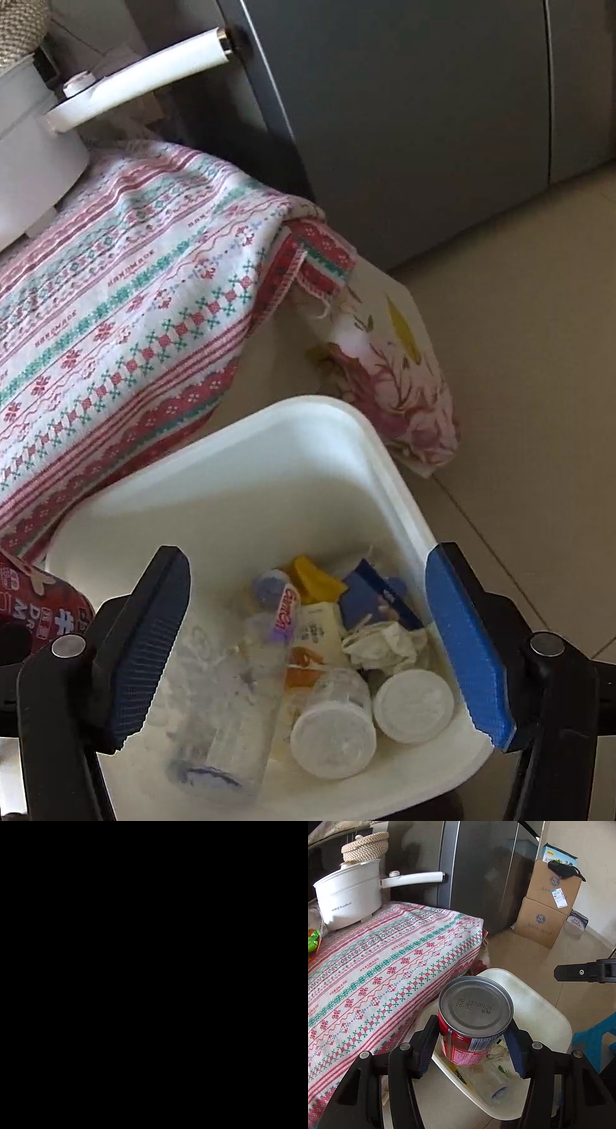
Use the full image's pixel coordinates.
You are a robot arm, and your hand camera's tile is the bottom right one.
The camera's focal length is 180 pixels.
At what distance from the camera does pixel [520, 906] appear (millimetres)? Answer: ~1013 mm
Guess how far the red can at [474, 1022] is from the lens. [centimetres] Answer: ~8.3 cm
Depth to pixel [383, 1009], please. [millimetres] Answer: ~163 mm
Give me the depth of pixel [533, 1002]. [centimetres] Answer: ~26.8 cm
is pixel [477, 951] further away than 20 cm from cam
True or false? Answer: True
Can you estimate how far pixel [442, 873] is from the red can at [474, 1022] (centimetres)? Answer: ~47.8 cm
